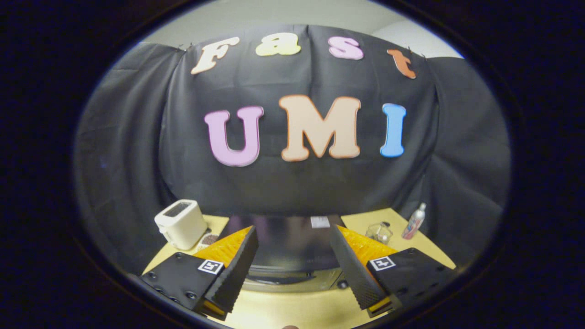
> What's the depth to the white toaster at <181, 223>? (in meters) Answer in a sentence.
The white toaster at <181, 223> has a depth from the camera of 0.367 m.
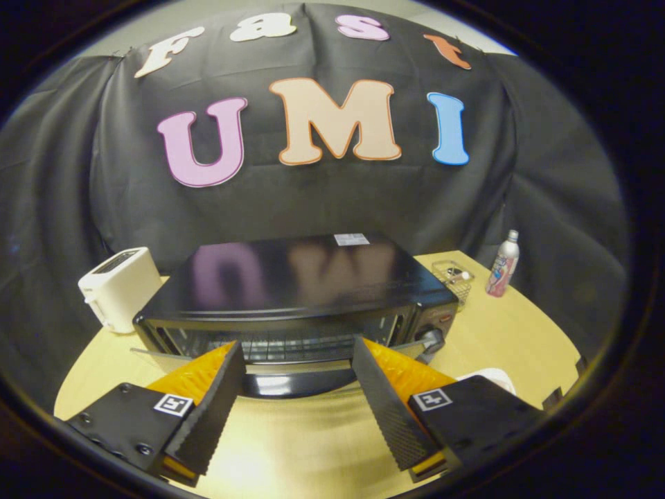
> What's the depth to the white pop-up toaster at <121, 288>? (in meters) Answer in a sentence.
The white pop-up toaster at <121, 288> has a depth from the camera of 0.303 m.
